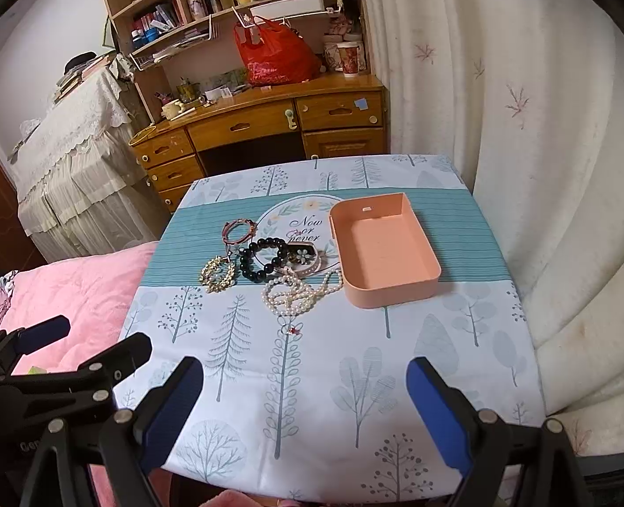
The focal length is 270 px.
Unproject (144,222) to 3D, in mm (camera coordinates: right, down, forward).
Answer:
(-928, -198, 1300)

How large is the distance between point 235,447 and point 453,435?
0.928ft

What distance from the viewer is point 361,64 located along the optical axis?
97.6cm

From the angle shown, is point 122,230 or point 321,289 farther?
point 122,230

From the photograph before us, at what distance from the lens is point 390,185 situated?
52.1cm

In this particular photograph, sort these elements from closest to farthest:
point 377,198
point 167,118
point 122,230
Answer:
point 377,198, point 167,118, point 122,230

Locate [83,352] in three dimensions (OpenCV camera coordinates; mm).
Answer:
(-652, 259, 523)

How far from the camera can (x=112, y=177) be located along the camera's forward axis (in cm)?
107.4

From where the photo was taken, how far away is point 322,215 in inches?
19.22

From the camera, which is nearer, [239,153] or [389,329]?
[389,329]

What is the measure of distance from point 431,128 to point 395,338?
2.019 ft

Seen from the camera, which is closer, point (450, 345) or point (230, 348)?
point (450, 345)

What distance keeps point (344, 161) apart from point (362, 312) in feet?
1.30

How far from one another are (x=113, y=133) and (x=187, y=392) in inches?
61.01

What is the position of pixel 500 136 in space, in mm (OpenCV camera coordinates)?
(285, -188, 310)

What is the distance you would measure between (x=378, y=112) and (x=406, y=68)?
1.300 ft

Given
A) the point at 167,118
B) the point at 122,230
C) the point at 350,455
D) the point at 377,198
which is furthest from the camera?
the point at 122,230

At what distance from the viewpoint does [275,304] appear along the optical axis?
0.38 meters

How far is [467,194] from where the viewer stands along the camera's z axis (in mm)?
476

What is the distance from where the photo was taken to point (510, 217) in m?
0.34

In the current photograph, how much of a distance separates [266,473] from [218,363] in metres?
0.16

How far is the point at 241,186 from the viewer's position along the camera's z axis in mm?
609

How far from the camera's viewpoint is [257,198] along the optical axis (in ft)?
1.84
